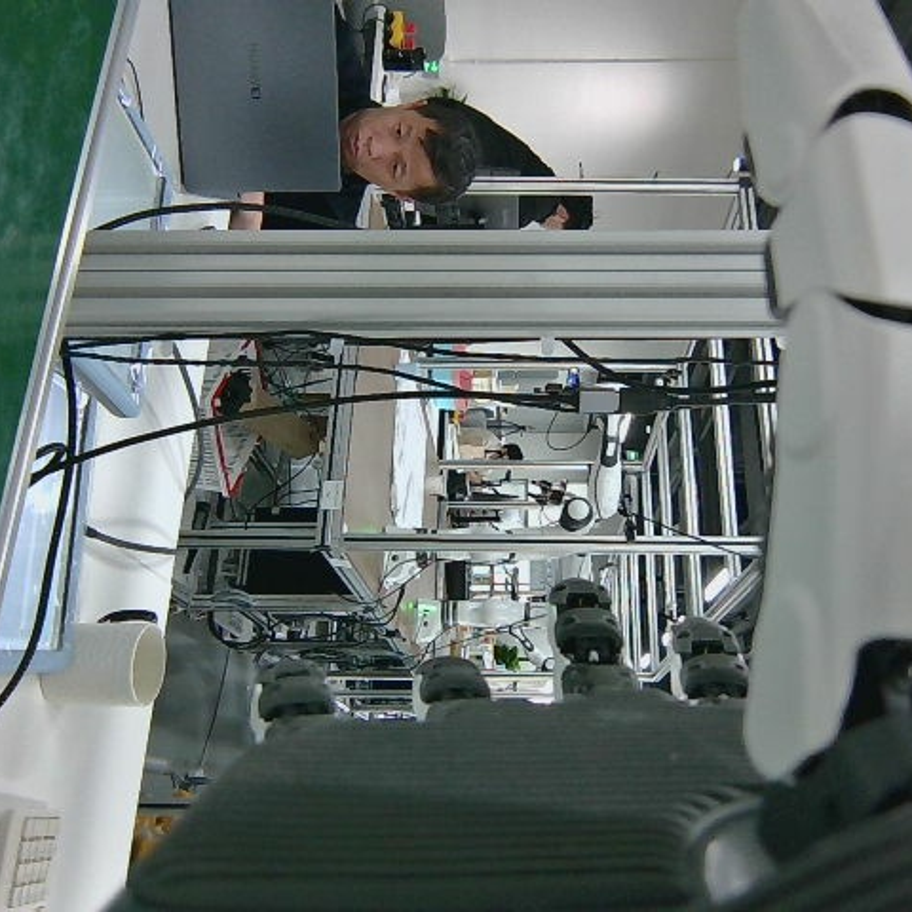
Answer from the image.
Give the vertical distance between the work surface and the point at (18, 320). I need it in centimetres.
0.0
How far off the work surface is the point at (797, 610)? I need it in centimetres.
21.3
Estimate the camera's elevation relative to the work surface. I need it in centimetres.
18.5
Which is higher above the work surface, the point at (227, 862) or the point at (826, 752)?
point at (826, 752)
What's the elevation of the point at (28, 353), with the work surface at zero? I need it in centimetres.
0.0
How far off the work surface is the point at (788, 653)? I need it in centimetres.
21.3
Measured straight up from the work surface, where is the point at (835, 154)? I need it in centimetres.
21.8
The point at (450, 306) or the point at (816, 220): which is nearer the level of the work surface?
point at (450, 306)
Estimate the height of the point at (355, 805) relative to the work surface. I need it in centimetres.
17.3
